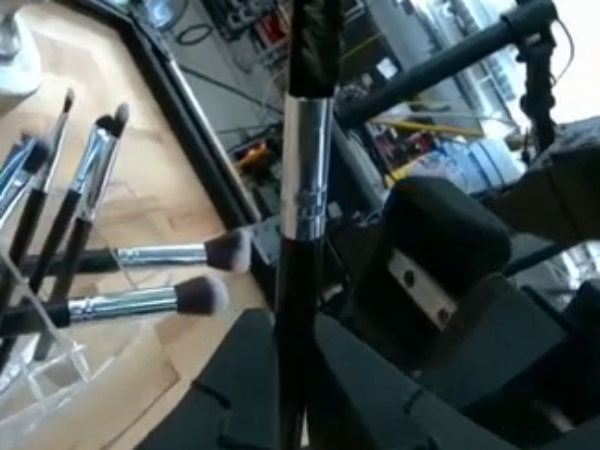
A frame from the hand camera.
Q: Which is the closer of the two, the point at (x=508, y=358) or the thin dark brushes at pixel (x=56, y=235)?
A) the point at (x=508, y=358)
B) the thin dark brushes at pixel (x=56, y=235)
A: A) the point at (x=508, y=358)
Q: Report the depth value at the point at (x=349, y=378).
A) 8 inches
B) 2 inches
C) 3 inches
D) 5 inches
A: C) 3 inches
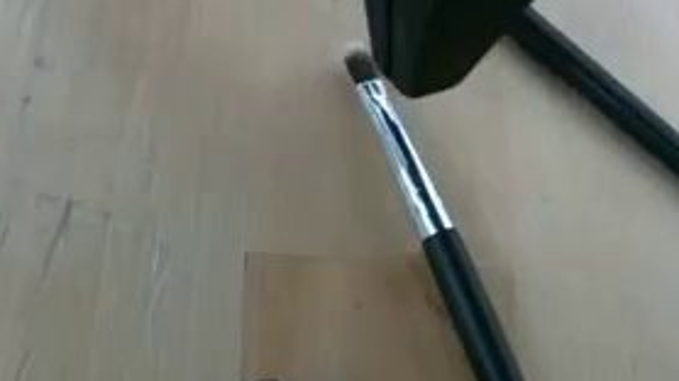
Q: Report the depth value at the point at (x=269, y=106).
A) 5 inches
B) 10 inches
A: A) 5 inches
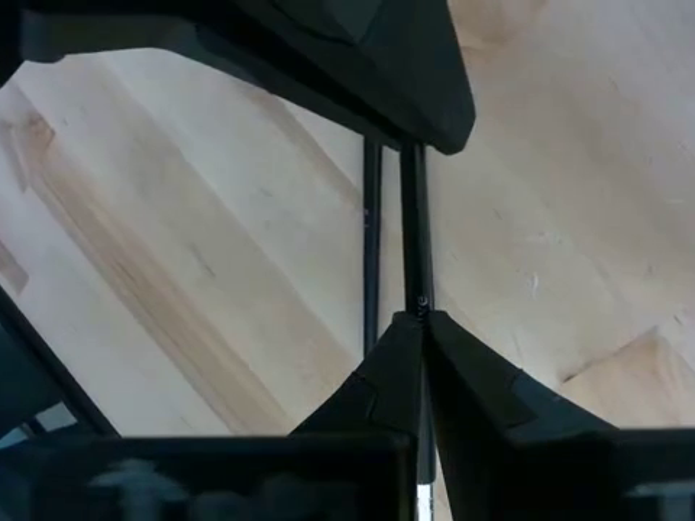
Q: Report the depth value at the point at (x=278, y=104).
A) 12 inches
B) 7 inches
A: B) 7 inches
